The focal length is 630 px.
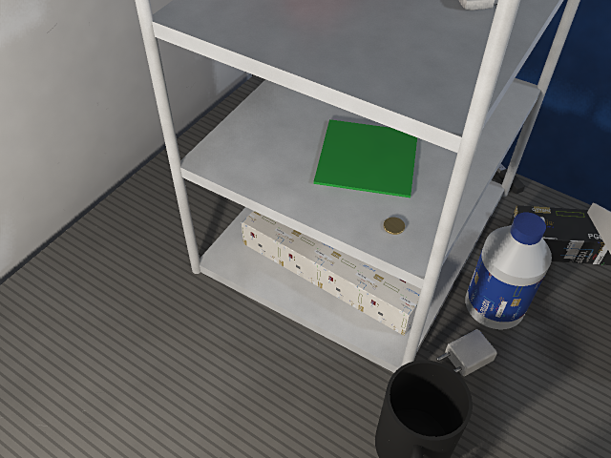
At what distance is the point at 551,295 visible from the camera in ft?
2.34

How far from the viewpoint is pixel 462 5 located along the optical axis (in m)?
0.50

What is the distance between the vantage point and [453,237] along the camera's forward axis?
54.7cm

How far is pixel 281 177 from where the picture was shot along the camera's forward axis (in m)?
0.59

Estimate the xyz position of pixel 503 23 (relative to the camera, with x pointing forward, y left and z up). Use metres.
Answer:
(0.329, -0.103, 0.107)

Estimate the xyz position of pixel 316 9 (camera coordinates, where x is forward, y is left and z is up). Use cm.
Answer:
(49.4, -0.9, 17.2)

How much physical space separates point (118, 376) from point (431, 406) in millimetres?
313

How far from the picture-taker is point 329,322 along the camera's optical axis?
67.1cm

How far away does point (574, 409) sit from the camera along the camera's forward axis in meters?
0.62

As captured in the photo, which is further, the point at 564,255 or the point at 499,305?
the point at 564,255

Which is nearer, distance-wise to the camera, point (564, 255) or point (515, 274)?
point (515, 274)

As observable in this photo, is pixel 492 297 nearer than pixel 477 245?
Yes

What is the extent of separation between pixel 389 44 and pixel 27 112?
1.388 ft

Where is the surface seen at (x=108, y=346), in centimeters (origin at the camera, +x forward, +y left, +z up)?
(66.4, 20.7, -12.4)

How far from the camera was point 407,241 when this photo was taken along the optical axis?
543 mm

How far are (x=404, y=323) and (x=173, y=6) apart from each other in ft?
1.22

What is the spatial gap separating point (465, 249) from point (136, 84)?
1.504ft

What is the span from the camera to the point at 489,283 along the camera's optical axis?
0.64 meters

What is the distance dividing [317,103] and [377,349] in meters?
0.26

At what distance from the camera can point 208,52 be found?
0.47 metres

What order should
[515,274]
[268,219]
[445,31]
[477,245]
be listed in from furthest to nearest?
[477,245] > [268,219] > [515,274] > [445,31]

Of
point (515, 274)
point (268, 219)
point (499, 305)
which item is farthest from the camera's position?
point (268, 219)

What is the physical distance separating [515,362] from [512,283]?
3.70 inches
